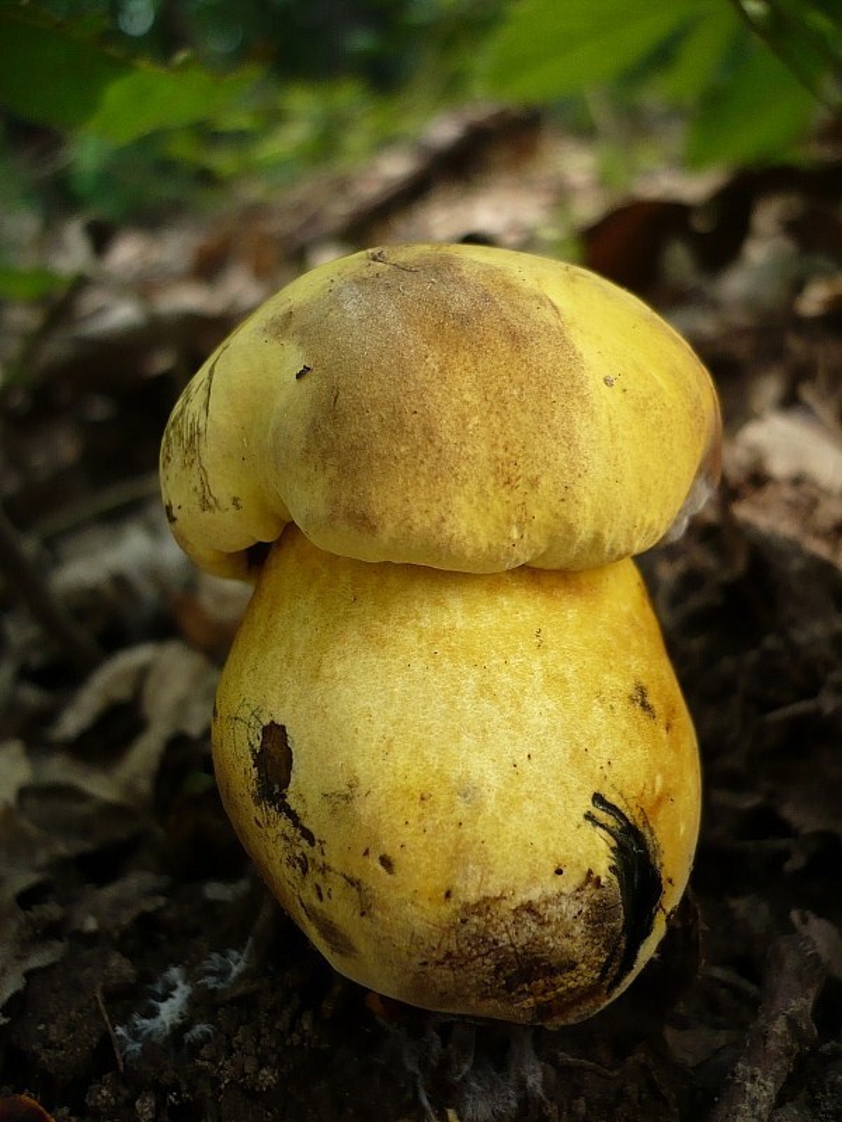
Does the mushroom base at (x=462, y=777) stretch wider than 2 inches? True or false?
True.
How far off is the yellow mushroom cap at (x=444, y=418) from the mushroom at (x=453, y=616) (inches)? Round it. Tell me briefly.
Somewhere around 1 inch.
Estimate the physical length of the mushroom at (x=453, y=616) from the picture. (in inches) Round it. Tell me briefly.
Around 4 inches, longest side.
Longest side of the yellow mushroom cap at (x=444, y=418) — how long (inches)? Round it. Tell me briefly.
3 inches.
